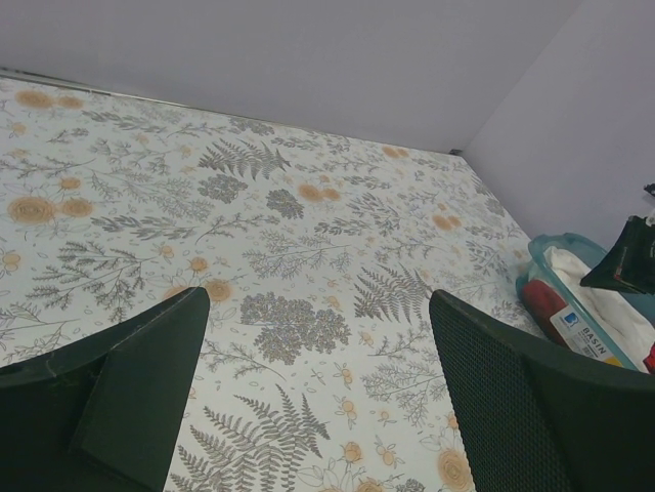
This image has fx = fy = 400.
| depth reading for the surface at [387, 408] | 42 centimetres |
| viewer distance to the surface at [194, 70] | 64 centimetres |
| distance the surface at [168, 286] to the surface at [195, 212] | 12 centimetres |
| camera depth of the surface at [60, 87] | 56 centimetres |
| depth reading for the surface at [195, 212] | 50 centimetres |
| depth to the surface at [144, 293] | 40 centimetres |
